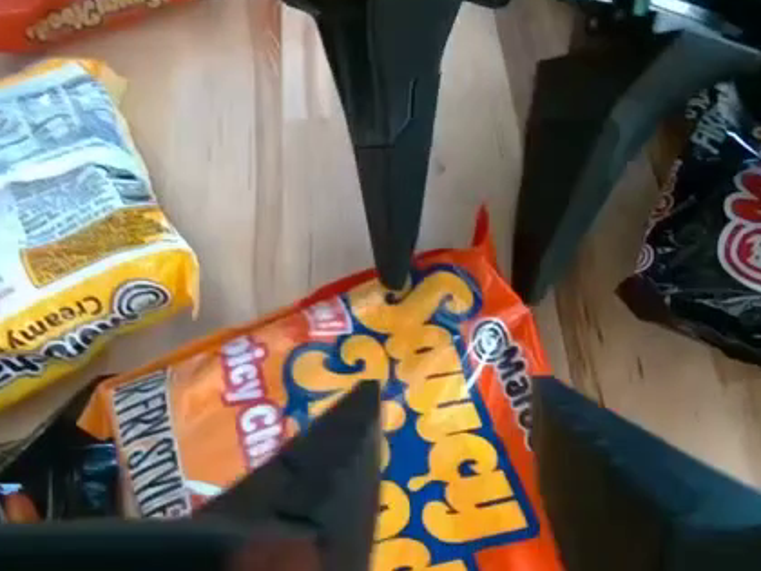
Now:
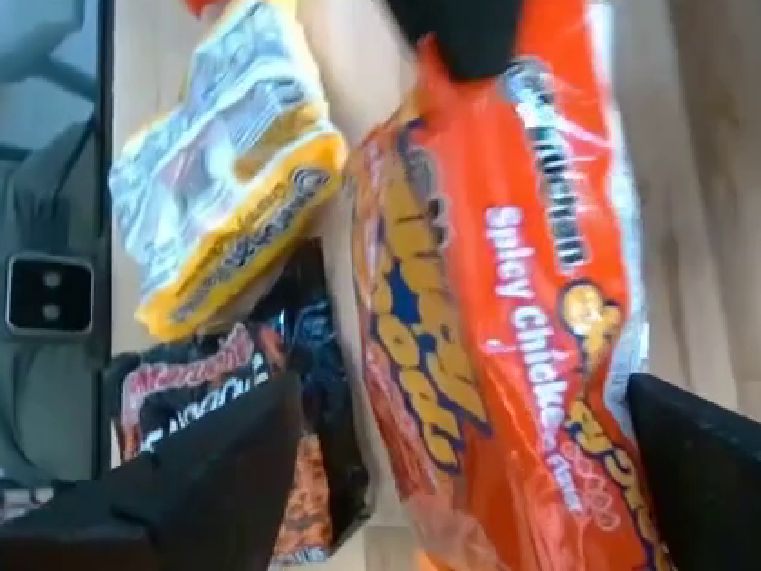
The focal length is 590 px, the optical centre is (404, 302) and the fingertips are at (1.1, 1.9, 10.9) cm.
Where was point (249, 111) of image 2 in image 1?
[63, 194]
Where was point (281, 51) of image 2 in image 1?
[118, 139]
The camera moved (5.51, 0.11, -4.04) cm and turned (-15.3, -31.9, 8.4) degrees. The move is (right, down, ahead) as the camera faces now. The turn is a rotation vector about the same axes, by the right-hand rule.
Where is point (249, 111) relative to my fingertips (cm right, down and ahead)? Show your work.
Same point in image 1: (63, 194)
Lens distortion: small
Without the rotation = (63, 194) rotated by (15.3, 31.9, -8.4) degrees = (392, 71)
Parallax in x = 392 - 249 = 143 px
Pixels from centre = 392 - 404 = -12 px
Depth = (focal length * move right - pixels from centre * move ahead) / parallax = (590 * 5.51 - (-12) * (-4.04)) / 143 = (3250.9 - 48.48) / 143 = 3202.42 / 143 = 22.4 cm
Right of the camera = (x - centre x) * depth / focal length = (249 - 404) * 22.4 / 590 = -5.9 cm
Down from the camera = (y - centre y) * depth / focal length = (111 - 302) * 22.4 / 590 = -7.3 cm
From the fingertips = (right, down, depth) - fingertips = (-5.9, -7.3, 22.4) - (1.1, 1.9, 10.9) = (-7.0, -9.2, 11.5) cm
Would the fingertips close on that exact spot? no
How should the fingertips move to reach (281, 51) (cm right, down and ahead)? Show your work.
Same point in image 1: (118, 139)
Lens distortion: small
Without the rotation = (118, 139) rotated by (15.3, 31.9, -8.4) degrees = (425, 0)
Parallax in x = 425 - 281 = 144 px
Pixels from centre = 425 - 404 = 21 px
Depth = (focal length * move right - pixels from centre * move ahead) / parallax = (590 * 5.51 - 21 * (-4.04)) / 144 = (3250.9 - (-84.84)) / 144 = 3335.74 / 144 = 23.2 cm
Right of the camera = (x - centre x) * depth / focal length = (281 - 404) * 23.2 / 590 = -4.8 cm
Down from the camera = (y - centre y) * depth / focal length = (51 - 302) * 23.2 / 590 = -9.9 cm
From the fingertips = (right, down, depth) - fingertips = (-4.8, -9.9, 23.2) - (1.1, 1.9, 10.9) = (-5.9, -11.8, 12.3) cm
Would the fingertips close on that exact spot? no
